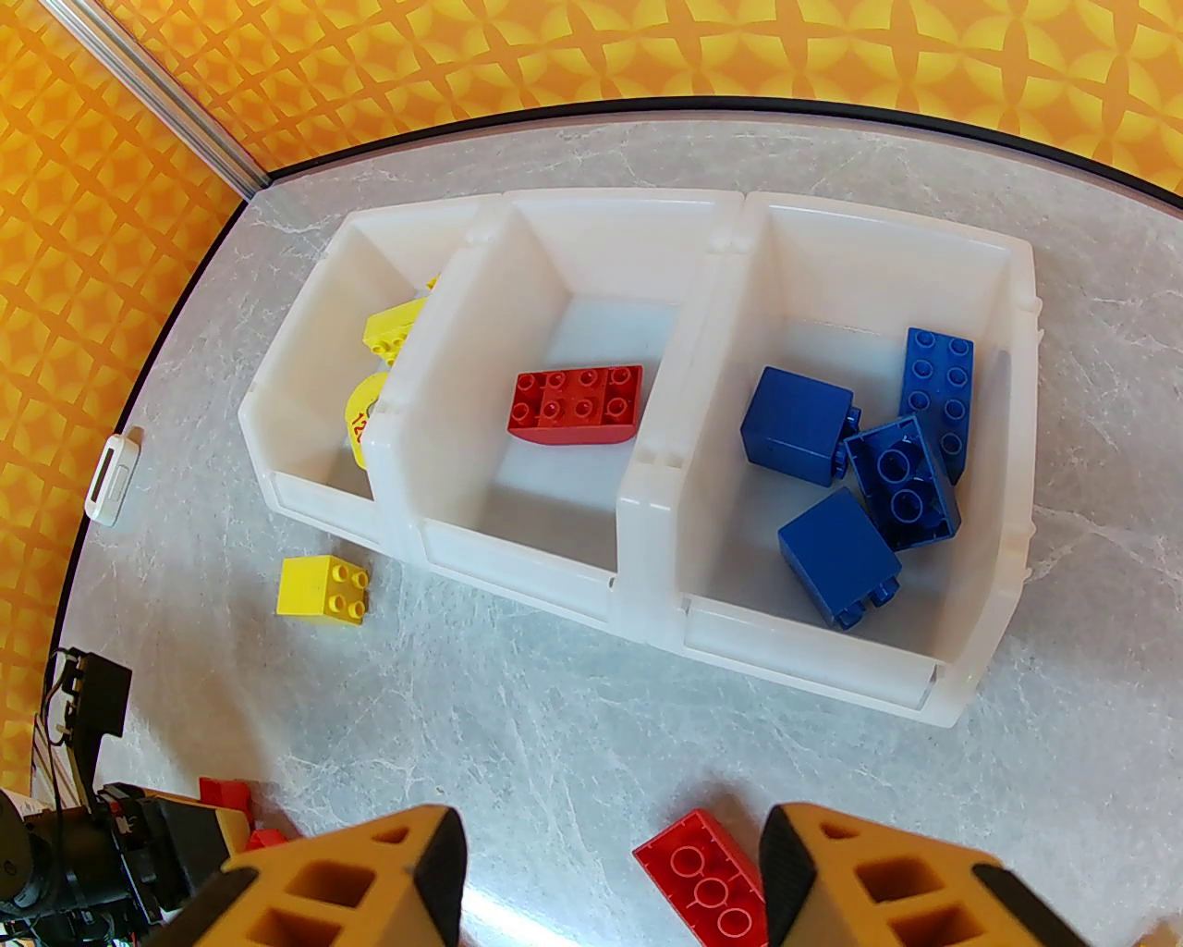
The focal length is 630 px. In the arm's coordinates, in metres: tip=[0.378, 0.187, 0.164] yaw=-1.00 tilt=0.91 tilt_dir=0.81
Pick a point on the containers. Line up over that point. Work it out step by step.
Containers: at (646, 462)
Where the gripper would land: (720, 776)
Error right in the picture ≈ -0.009 m
Error up in the picture ≈ 0.101 m
Picture right, in the arm's axes = (cos(yaw), sin(yaw)) = (cos(-1.00), sin(-1.00)) = (0.540, -0.841)
Picture up, in the arm's axes = (-sin(yaw), cos(yaw)) = (0.841, 0.540)
Move = error right × picture right + error up × picture up = -0.009 × (0.540, -0.841) + 0.101 × (0.841, 0.540) = (0.080, 0.062) m
New position = tip + move = (0.378, 0.187) + (0.080, 0.062) = (0.458, 0.249) m
Length of the move = √(0.080² + 0.062²) = 0.101 m
Lined up before moving (within 0.02 m)? 0.101 ≥ 0.02, so no
